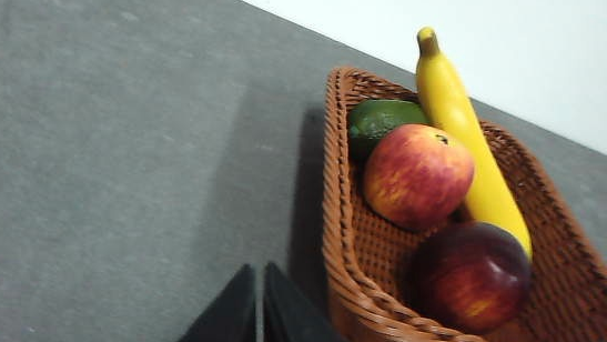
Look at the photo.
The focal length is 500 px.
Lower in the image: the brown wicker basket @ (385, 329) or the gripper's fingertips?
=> The brown wicker basket @ (385, 329)
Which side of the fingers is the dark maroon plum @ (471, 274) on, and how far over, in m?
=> 0.110 metres right
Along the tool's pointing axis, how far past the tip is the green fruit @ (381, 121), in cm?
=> 27.2 centimetres
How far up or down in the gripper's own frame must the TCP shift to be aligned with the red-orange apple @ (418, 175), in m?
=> 0.056 metres down
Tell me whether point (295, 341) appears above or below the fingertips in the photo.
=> Below
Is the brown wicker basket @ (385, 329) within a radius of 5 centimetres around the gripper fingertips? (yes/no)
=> No
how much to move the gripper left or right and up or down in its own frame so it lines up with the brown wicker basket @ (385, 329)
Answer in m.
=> 0.051 metres right; 0.070 metres down
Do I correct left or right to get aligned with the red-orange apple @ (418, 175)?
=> Right
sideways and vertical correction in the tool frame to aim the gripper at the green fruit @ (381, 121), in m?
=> 0.093 metres right; 0.040 metres down
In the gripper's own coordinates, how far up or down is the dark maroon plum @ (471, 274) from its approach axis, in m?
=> 0.081 metres down
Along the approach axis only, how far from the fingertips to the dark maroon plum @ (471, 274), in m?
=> 0.124 metres
